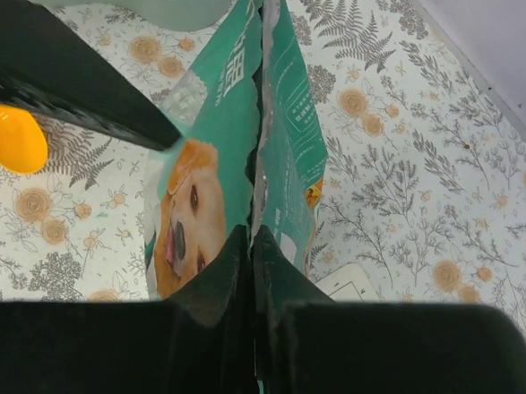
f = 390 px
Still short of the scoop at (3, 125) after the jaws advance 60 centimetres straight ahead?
no
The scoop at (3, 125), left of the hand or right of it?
Pretty sure it's left.
